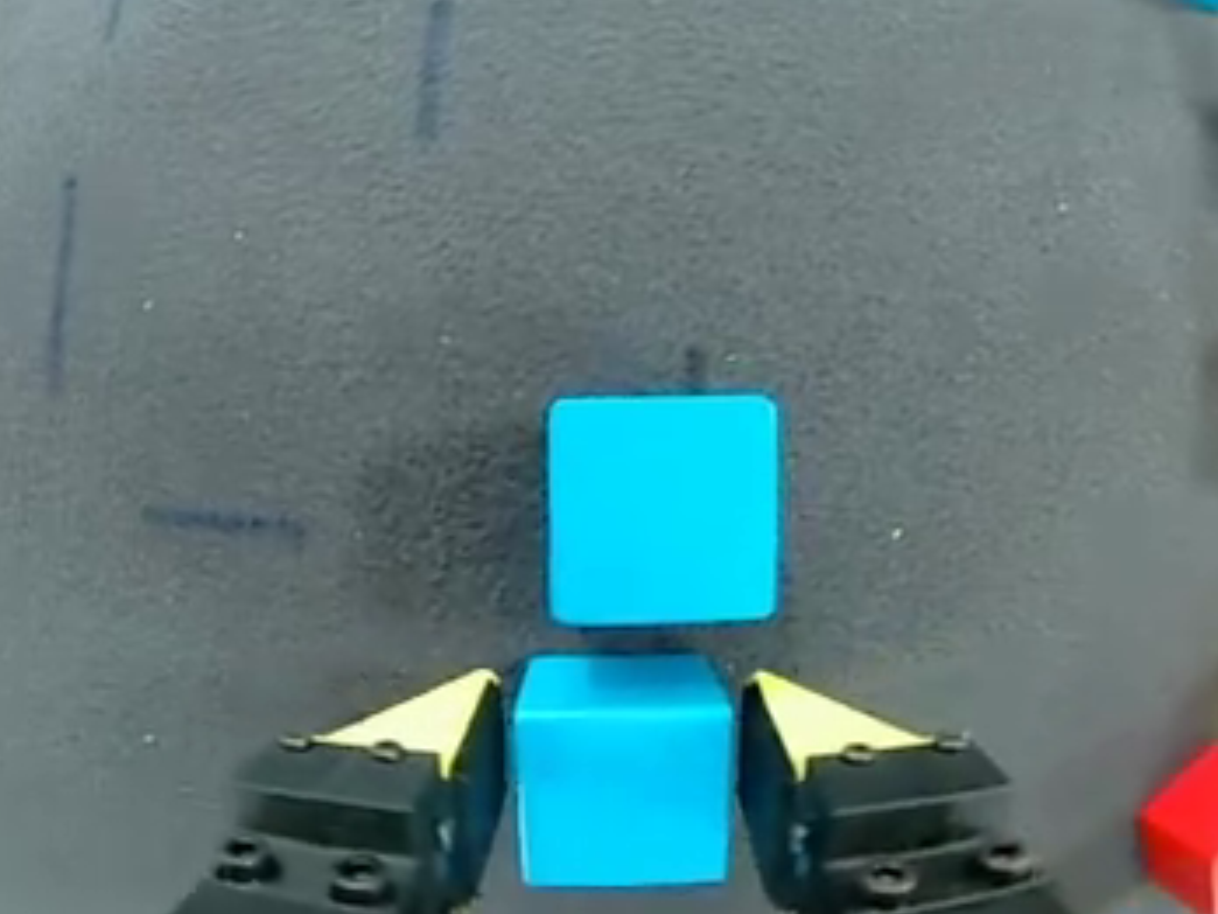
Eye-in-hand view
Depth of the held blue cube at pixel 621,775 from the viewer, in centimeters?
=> From where the picture was taken, the held blue cube at pixel 621,775 is about 9.1 centimeters away.
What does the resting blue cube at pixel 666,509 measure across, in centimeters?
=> Edge to edge, the resting blue cube at pixel 666,509 spans 3.2 centimeters.
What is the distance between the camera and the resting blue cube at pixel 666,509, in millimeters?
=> The resting blue cube at pixel 666,509 appears at a camera distance of 96 millimeters.
